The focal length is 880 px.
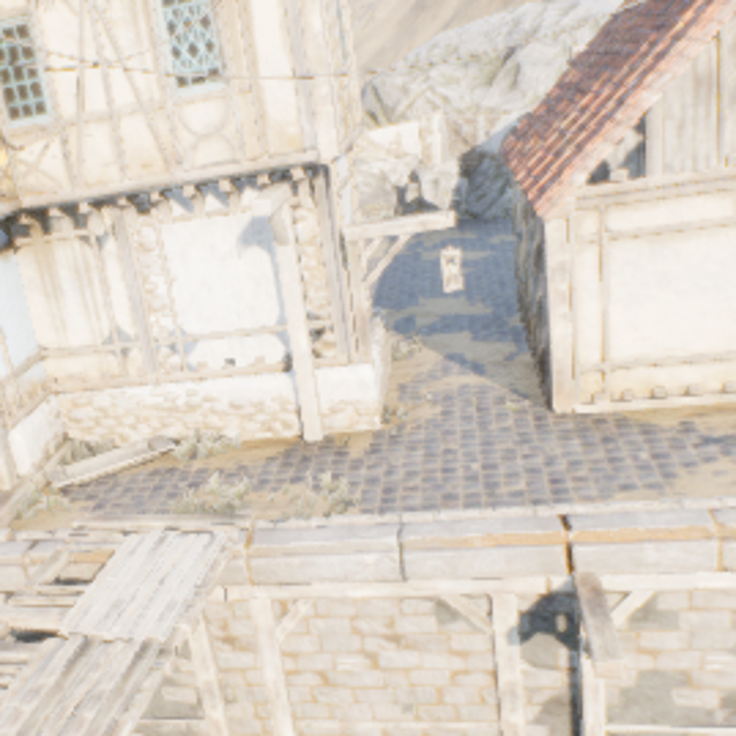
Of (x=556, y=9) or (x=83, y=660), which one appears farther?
(x=556, y=9)

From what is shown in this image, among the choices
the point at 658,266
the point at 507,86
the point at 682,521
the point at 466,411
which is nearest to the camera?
the point at 682,521

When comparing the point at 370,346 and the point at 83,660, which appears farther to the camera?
the point at 370,346

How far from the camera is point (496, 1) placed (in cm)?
7010

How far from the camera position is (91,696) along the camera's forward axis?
7.37 meters

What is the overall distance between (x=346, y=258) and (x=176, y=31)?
154 inches

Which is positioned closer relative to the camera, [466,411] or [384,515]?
[384,515]

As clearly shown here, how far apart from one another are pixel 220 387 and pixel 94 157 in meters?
3.80

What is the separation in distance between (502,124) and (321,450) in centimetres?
1811

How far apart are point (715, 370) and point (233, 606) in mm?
7168

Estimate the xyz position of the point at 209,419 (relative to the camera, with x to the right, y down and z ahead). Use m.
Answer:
(-2.52, 0.83, 13.33)

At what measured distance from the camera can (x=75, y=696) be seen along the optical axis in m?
7.33

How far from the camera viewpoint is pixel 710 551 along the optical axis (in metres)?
9.47

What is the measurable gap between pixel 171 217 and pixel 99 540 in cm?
484

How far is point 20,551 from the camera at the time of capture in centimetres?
1033

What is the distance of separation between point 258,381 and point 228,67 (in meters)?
4.45

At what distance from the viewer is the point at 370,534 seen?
9.93 meters

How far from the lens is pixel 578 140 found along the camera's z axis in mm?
12188

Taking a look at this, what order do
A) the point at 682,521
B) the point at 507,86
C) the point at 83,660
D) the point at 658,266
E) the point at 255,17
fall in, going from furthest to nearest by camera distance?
the point at 507,86
the point at 658,266
the point at 255,17
the point at 682,521
the point at 83,660

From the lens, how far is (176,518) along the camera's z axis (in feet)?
34.8

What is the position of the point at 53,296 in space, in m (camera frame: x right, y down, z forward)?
(-4.93, -1.10, 13.06)

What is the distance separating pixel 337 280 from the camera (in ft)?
41.7

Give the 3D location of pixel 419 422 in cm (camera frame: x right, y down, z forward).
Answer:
(67, 85, 1329)
